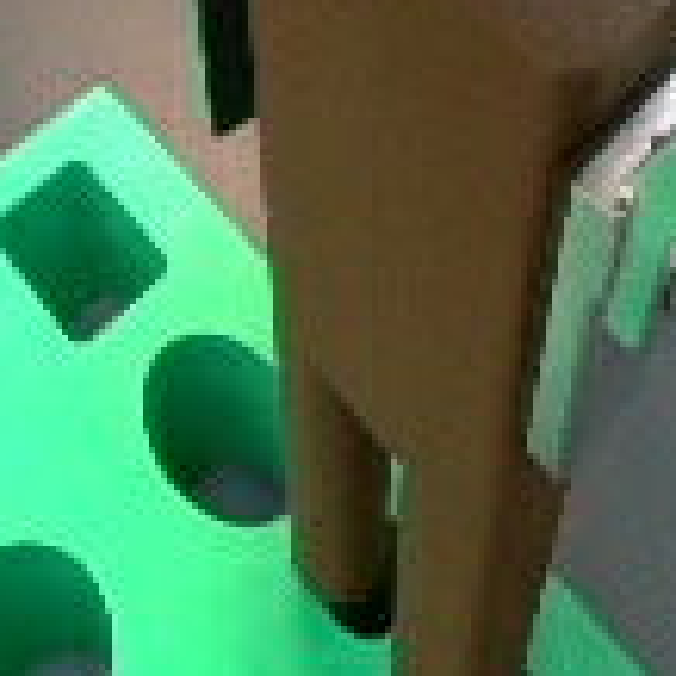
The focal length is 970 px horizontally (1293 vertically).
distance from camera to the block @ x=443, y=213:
13 centimeters
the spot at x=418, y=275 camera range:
14 centimeters
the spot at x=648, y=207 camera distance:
10 centimeters
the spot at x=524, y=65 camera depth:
10 centimeters
